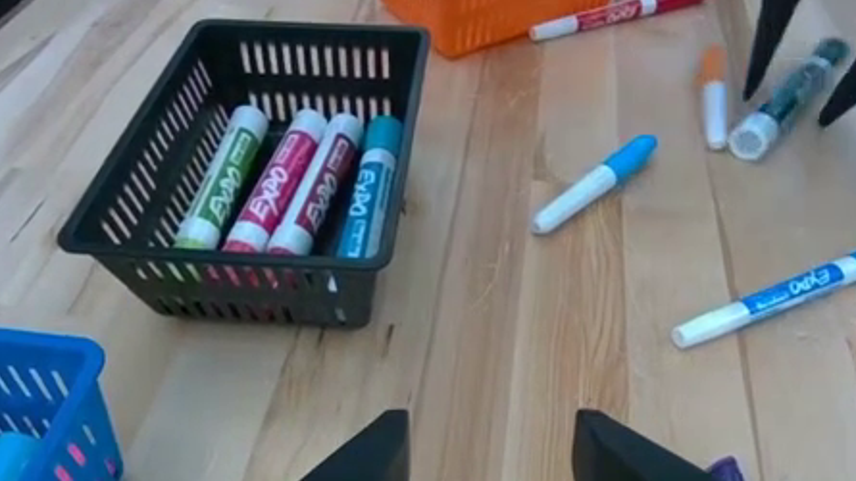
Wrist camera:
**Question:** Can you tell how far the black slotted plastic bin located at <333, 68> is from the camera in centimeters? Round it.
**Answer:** 30

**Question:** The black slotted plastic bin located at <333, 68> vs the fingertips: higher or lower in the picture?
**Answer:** higher

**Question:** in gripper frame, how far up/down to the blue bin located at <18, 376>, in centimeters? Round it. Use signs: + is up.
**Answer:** -2

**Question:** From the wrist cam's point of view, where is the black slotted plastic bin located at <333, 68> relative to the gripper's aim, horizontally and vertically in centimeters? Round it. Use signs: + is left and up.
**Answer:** (+6, +7)

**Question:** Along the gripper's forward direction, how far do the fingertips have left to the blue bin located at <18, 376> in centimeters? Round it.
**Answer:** 7

